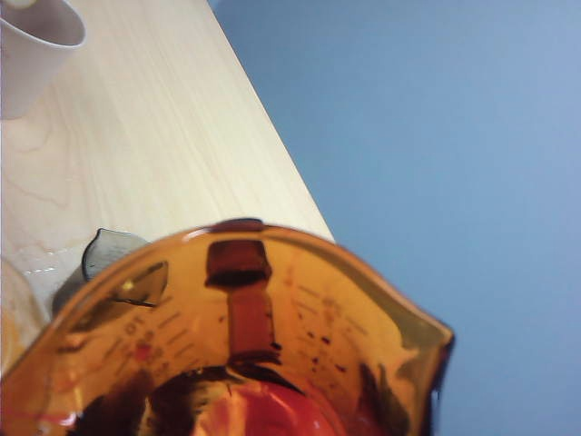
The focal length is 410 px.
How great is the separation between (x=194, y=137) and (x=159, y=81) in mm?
90

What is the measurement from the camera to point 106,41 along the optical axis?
0.50m

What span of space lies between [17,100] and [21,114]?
22 mm

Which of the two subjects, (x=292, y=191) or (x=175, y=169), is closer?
(x=175, y=169)

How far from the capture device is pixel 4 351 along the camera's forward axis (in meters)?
0.25

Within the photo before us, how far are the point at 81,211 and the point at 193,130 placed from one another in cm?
21.2

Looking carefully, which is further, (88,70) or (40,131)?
(88,70)

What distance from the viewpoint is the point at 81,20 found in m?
0.33

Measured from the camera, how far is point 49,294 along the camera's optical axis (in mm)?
290

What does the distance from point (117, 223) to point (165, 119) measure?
7.09 inches

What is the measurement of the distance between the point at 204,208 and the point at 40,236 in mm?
173

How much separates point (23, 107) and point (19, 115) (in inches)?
0.47

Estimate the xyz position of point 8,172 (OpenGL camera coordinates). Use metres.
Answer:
(-0.221, 0.034, -0.319)

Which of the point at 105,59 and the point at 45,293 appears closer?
the point at 45,293

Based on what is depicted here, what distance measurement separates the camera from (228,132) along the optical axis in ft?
1.90

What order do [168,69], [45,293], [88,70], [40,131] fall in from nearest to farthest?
[45,293] < [40,131] < [88,70] < [168,69]

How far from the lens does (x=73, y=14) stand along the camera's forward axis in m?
0.33

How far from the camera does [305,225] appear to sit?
586 millimetres

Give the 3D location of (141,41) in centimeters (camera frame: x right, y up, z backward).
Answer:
(-20.6, 23.4, -55.3)

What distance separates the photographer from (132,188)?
1.304ft

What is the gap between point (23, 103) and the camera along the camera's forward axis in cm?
33.9

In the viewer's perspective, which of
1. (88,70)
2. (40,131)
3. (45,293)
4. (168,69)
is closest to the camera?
(45,293)

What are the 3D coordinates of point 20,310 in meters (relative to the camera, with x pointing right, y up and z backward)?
(-0.181, -0.061, -0.272)
